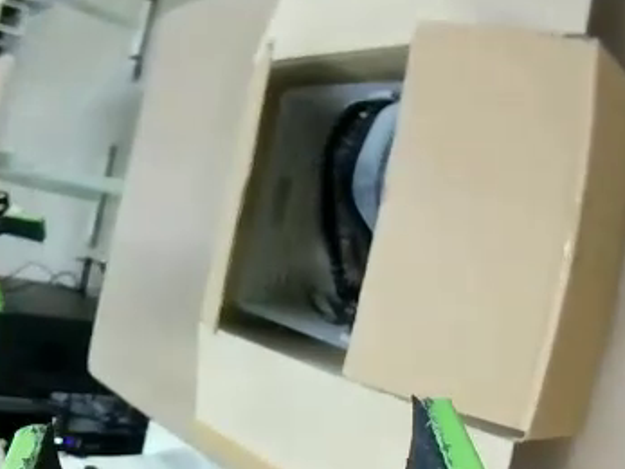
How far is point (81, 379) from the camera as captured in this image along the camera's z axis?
2.03 metres

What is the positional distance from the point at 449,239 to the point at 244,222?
0.798ft

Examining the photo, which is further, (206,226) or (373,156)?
(206,226)

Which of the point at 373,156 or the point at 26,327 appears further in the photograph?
the point at 26,327

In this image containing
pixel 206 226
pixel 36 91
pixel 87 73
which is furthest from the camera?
pixel 36 91

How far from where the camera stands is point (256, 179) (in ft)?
2.05

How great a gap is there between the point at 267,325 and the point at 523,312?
302mm

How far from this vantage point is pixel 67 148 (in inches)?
128.28

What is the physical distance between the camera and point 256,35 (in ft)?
2.71

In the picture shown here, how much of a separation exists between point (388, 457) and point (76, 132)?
10.274ft

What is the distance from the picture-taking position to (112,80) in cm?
303.4

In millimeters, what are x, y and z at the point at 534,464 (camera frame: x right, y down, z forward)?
(174, 170, 463)

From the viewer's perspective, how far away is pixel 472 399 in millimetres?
395

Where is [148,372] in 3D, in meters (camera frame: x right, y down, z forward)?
(-0.222, 0.189, 0.863)

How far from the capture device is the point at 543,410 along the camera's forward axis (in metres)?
0.39

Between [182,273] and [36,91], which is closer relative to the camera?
[182,273]

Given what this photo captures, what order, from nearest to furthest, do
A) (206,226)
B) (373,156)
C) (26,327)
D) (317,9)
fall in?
1. (373,156)
2. (317,9)
3. (206,226)
4. (26,327)

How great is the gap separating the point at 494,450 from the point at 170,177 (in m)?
0.65

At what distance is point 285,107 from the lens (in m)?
0.65

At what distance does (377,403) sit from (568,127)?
0.23 meters

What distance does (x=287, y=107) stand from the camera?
25.64 inches

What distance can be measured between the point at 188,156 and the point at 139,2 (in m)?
2.59

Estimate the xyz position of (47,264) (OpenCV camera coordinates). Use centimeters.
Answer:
(-140.2, 14.9, 328.8)
